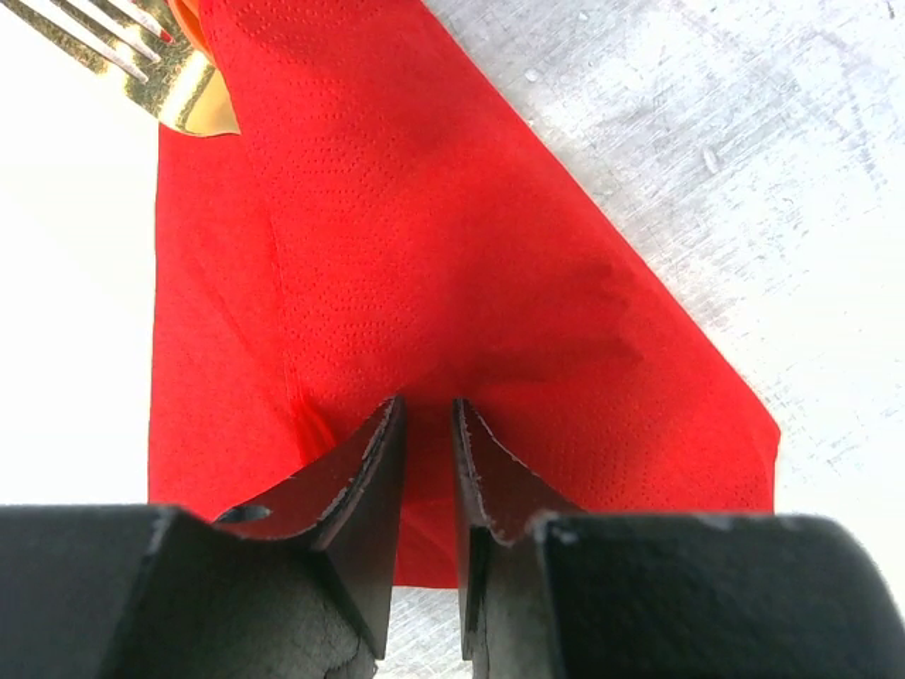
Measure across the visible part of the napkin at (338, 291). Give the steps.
True size ~ 13.6 cm
Edge pixels: (156, 286), (676, 301)
Apparent size = sqrt((676 - 156)**2 + (301 - 286)**2) = 520 px
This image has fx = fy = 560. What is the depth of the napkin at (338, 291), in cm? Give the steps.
Distance = focal length * true size / apparent size = 560 * 13.6 / 520 = 14.6 cm
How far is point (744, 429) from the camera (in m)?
0.146
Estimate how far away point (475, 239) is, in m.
0.140
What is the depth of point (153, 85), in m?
0.134
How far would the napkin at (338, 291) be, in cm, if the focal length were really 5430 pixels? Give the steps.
Distance = focal length * true size / apparent size = 5430 * 13.6 / 520 = 142.0 cm
